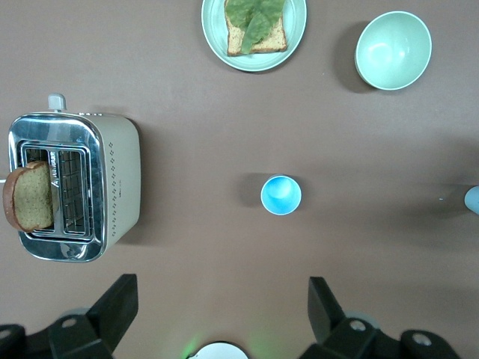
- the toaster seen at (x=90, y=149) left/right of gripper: left
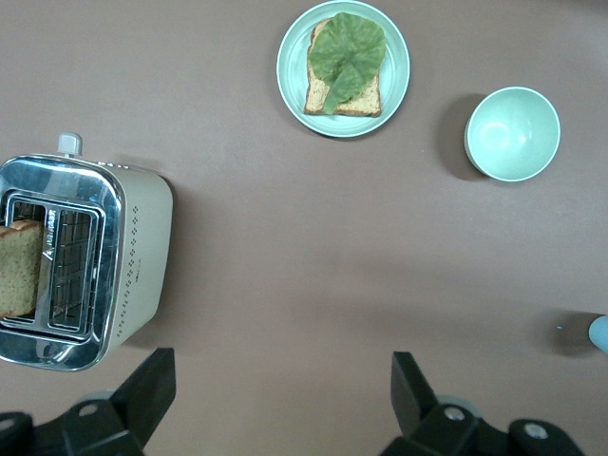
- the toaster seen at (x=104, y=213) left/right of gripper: left
